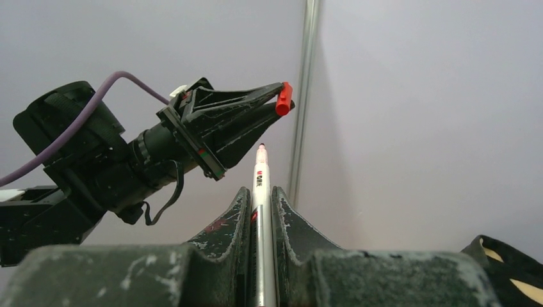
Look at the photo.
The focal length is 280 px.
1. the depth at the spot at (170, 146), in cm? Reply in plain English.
It's roughly 25.1 centimeters from the lens.
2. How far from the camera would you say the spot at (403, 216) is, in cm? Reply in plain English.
I'd estimate 72.7 centimeters.
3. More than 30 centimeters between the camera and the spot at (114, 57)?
yep
